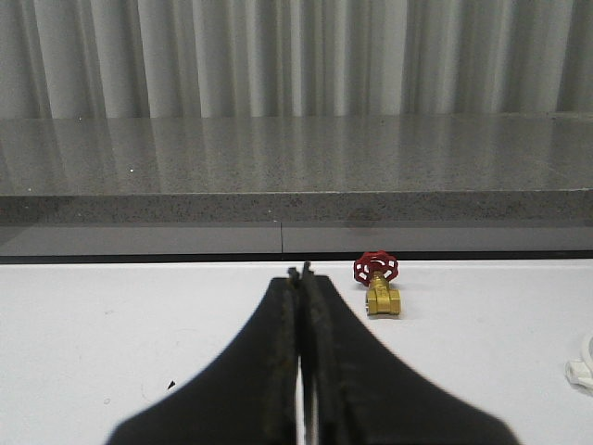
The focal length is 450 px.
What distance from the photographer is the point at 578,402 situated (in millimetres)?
363

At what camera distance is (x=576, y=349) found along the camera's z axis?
1.399ft

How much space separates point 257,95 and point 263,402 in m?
1.094

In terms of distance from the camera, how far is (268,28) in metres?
1.045

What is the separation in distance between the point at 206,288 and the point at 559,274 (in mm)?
427

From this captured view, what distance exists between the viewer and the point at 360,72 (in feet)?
3.554

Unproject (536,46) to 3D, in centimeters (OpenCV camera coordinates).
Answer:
(55.6, -36.1, 106.7)

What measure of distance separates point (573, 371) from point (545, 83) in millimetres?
889

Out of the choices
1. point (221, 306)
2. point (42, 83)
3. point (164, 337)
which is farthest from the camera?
point (42, 83)

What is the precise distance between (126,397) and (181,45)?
892 millimetres

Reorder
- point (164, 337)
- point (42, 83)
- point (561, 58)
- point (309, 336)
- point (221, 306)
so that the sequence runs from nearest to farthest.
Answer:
point (309, 336) → point (164, 337) → point (221, 306) → point (561, 58) → point (42, 83)

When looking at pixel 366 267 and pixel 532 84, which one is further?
pixel 532 84

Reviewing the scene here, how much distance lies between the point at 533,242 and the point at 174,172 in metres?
0.502

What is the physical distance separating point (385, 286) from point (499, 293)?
0.136 metres

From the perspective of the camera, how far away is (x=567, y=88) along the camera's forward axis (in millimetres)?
1094

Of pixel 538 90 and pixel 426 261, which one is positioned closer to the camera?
pixel 426 261

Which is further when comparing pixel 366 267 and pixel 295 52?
pixel 295 52

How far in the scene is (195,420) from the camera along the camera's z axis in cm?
6.0

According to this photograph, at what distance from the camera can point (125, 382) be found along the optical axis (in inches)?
15.73

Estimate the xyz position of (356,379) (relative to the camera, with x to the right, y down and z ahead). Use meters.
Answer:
(0.009, 0.028, 0.072)

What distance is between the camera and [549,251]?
59.4 cm

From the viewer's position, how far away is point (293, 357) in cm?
8.3

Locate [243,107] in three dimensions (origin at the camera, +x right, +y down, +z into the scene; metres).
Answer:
(-0.138, -0.242, 1.160)
